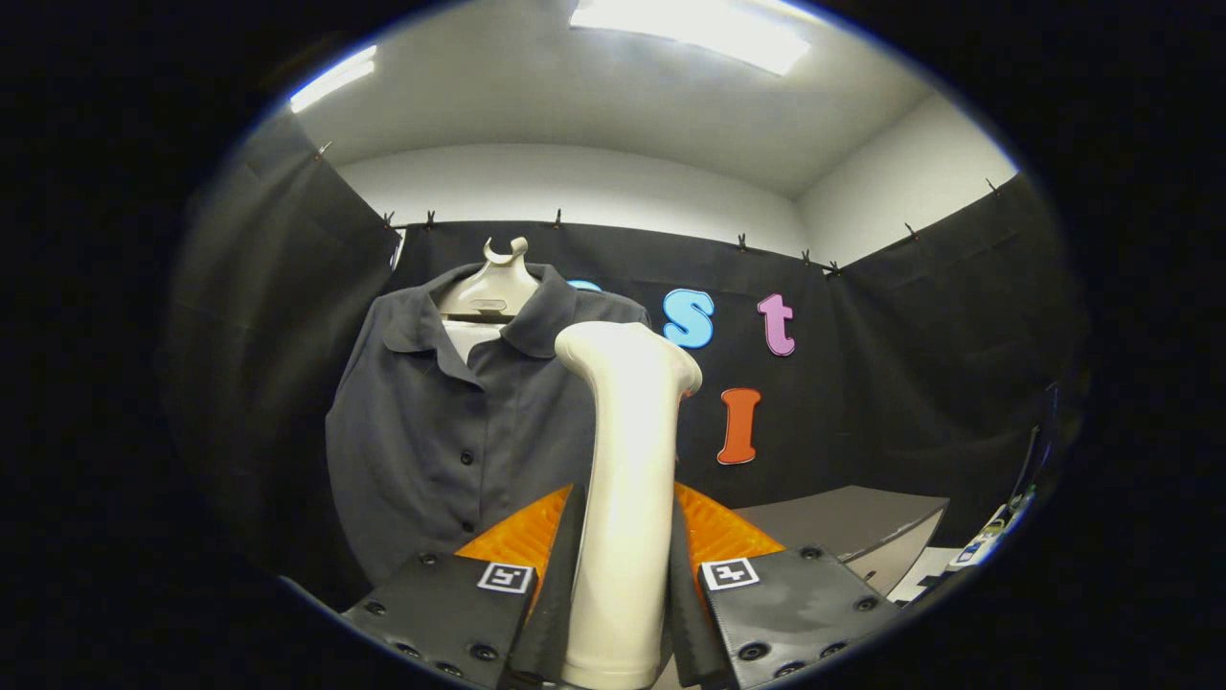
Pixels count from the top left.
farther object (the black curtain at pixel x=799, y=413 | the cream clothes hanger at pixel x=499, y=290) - The black curtain
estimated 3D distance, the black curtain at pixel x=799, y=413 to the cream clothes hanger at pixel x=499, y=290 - 48 inches
